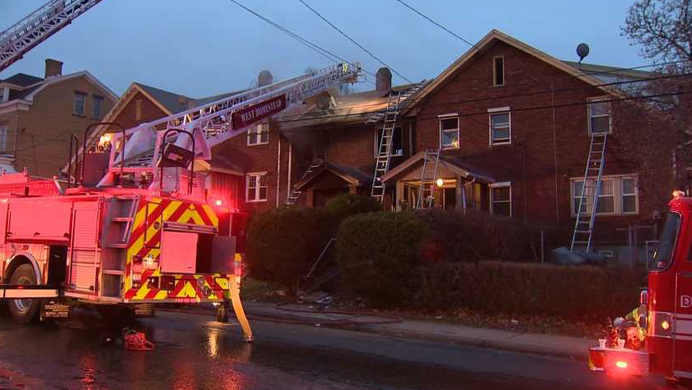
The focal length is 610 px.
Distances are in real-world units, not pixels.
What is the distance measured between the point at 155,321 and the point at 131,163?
3297 millimetres

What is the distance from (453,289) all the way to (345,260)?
9.46 ft

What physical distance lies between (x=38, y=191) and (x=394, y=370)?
6801 millimetres

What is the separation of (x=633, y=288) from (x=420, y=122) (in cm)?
1502

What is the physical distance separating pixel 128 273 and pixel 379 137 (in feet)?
63.9

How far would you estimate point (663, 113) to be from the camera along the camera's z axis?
15.9m

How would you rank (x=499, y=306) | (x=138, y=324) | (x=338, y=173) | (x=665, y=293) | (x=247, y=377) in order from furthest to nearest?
(x=338, y=173), (x=499, y=306), (x=138, y=324), (x=247, y=377), (x=665, y=293)

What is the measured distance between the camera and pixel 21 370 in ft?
24.0

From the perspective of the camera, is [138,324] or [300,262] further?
[300,262]

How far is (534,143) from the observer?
23.6 meters

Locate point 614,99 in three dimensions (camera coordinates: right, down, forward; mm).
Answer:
(7878, -2803, 18010)

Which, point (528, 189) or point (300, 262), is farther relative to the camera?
point (528, 189)

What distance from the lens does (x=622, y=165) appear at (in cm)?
2191

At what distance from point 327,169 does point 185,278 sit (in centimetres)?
1698

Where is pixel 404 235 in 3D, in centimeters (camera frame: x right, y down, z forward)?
(143, 99, 1505)

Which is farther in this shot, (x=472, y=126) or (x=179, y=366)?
(x=472, y=126)

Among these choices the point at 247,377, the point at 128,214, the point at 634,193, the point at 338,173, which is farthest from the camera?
the point at 338,173

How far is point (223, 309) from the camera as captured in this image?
35.1 ft

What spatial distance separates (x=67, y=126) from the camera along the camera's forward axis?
40.5 meters

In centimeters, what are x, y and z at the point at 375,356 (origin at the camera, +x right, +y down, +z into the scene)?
(46, 251, 952)

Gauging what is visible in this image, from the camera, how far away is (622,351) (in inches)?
246

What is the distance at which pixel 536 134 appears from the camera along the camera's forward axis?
2354cm

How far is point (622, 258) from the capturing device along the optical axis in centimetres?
1962
